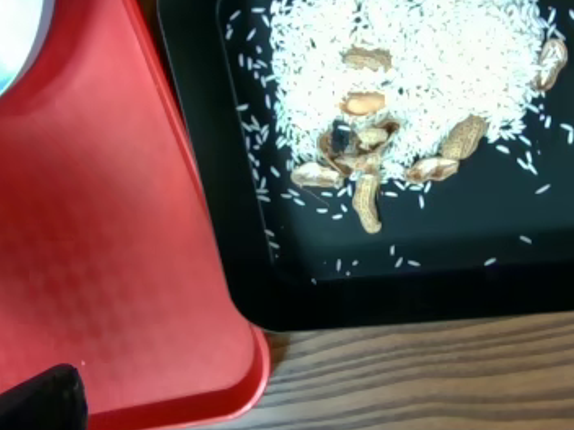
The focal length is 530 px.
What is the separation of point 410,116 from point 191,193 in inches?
5.23

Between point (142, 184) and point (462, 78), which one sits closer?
point (462, 78)

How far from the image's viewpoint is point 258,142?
0.942ft

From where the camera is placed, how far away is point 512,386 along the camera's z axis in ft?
0.92

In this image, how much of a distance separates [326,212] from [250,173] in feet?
0.15

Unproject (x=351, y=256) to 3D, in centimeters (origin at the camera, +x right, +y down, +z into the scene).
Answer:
(3.6, 2.3, 28.9)

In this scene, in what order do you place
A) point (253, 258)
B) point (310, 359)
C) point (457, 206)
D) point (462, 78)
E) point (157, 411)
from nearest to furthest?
point (462, 78) < point (457, 206) < point (253, 258) < point (310, 359) < point (157, 411)

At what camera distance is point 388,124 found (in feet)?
0.85

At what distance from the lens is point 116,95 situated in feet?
1.01

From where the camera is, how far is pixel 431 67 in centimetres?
24.5

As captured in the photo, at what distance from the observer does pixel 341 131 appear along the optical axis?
267mm

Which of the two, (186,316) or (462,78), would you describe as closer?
(462,78)

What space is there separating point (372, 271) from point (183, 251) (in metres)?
0.11

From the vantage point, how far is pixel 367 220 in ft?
0.91

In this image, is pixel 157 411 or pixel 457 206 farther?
pixel 157 411

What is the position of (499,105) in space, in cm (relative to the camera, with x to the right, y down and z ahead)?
(10.1, -5.2, 24.0)

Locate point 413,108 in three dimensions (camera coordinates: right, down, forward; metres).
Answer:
(0.062, -0.052, 0.253)

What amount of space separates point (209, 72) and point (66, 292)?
185mm

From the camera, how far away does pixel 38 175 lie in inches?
13.45

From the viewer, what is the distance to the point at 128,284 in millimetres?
344

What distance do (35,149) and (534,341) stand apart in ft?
1.02

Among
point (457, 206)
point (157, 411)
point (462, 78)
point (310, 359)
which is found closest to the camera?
point (462, 78)

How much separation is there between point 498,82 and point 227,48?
138mm
